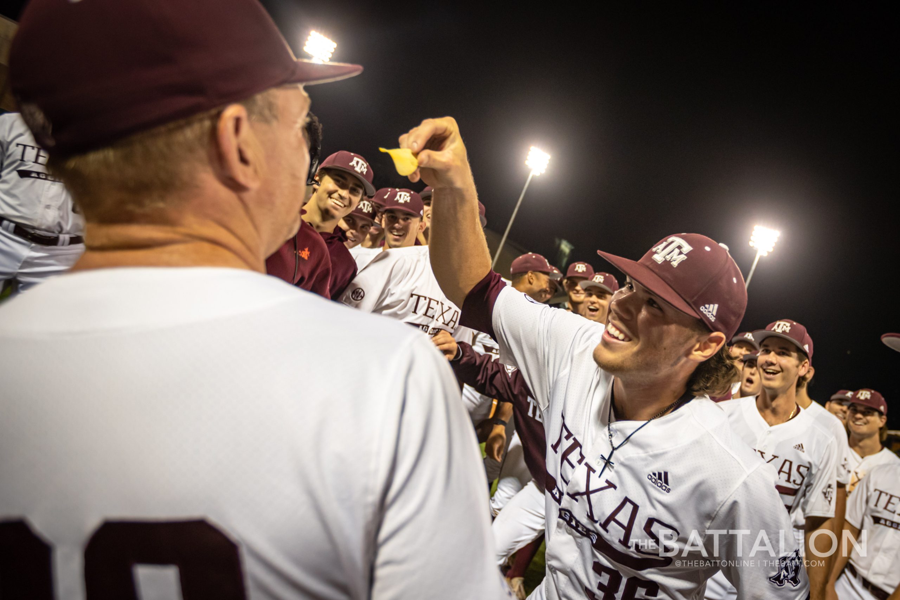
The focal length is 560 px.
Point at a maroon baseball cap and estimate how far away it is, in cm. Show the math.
Position in the image: (692, 278)
Endpoints: (598, 251), (746, 307)
Span in pixels = √((746 - 598)² + (307 - 251)²) = 158 px
Actual span ≈ 24.0 cm
Depth = focal length · actual span / span in pixels = 560 · 24.0 / 158 = 85.1 cm
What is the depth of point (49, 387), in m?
0.322
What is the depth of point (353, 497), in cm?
31.8
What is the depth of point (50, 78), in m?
0.348
